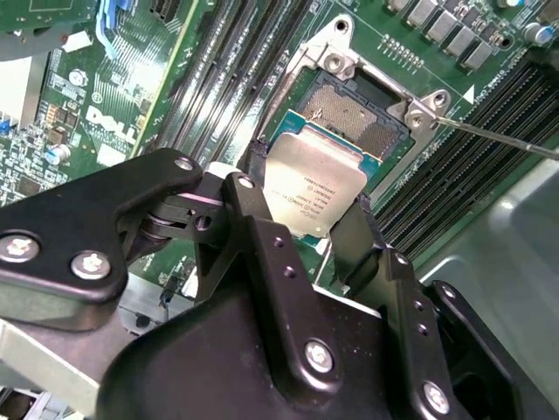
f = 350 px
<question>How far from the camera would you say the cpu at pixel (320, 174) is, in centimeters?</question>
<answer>14 cm</answer>
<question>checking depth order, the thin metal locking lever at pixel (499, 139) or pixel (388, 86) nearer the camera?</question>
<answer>the thin metal locking lever at pixel (499, 139)</answer>
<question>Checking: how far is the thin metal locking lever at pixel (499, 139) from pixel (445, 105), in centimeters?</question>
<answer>4 cm</answer>
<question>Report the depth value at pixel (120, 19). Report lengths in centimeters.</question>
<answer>15 cm</answer>
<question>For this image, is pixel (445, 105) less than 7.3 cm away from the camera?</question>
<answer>nope</answer>
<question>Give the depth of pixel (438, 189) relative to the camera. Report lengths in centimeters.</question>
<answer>18 cm</answer>
